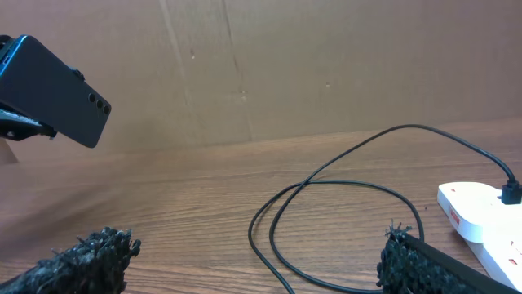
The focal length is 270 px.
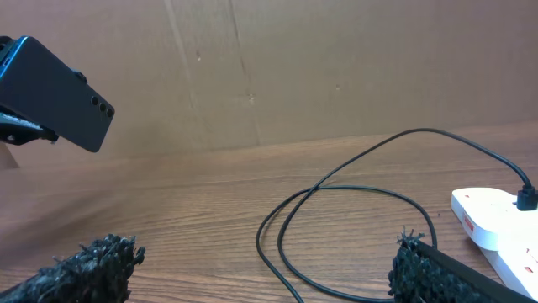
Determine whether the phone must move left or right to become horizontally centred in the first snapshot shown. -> Right
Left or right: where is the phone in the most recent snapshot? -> Left
